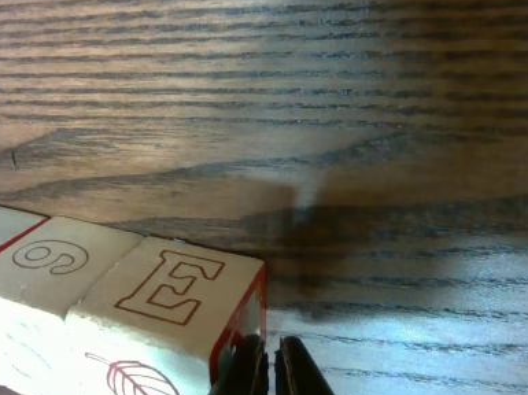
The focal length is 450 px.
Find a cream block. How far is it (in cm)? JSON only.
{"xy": [15, 295], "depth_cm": 8.9}
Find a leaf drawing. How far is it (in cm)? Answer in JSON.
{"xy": [143, 390], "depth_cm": 8.6}
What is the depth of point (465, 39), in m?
0.070
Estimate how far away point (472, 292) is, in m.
0.089
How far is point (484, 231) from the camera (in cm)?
8.3
